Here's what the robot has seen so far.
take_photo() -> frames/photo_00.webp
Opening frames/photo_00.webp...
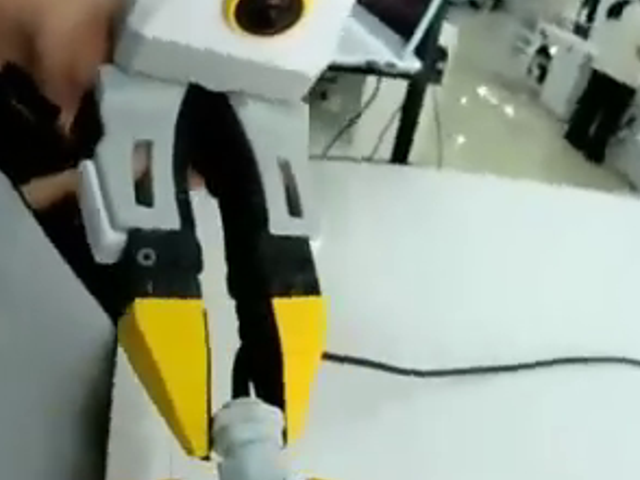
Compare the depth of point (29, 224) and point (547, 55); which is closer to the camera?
point (29, 224)
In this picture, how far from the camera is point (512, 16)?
461.1 cm
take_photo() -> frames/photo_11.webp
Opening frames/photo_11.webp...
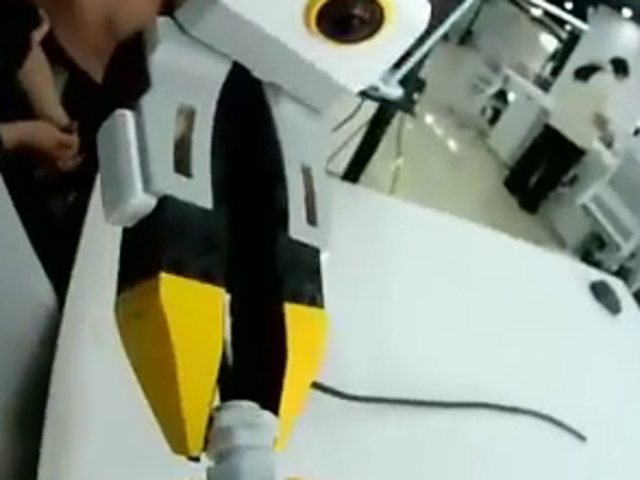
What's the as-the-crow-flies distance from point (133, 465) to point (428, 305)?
37.0 cm
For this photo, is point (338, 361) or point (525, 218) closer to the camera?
point (338, 361)
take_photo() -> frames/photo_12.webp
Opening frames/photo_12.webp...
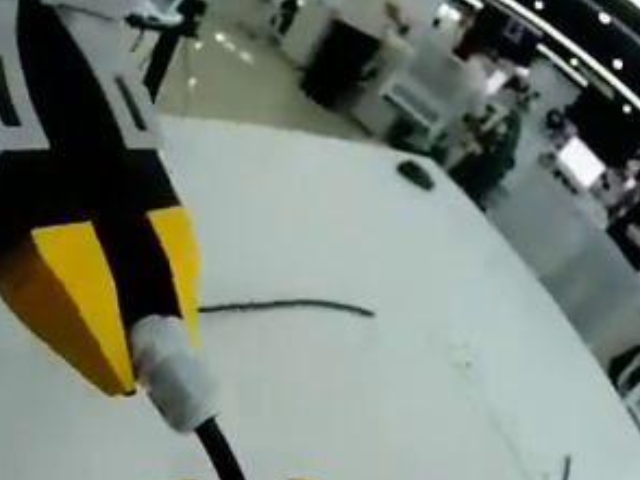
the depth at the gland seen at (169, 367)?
11.0 cm
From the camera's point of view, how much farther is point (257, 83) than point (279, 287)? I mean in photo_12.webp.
278.5 cm
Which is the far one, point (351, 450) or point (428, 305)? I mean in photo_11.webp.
point (428, 305)
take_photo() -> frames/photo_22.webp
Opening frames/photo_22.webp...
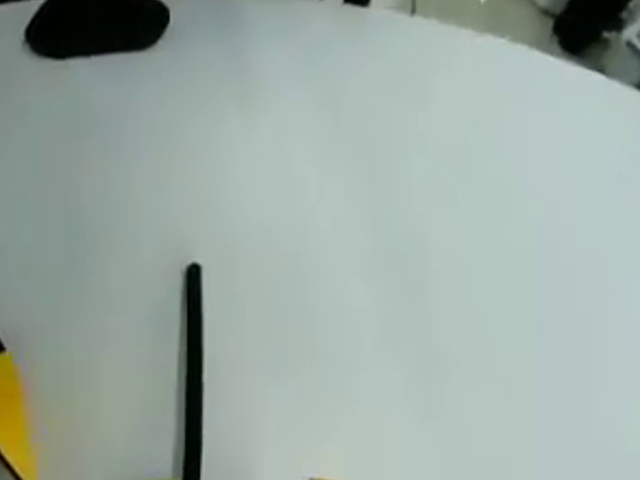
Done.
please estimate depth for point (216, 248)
20.4 cm
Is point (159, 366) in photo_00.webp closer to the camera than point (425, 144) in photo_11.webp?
yes
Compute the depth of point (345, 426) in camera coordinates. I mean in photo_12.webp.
40.0 cm
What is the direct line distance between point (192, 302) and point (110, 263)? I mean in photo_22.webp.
4.2 cm
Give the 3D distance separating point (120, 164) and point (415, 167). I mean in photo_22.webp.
16.9 cm
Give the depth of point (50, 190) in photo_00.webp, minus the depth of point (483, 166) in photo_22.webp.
29.9 cm
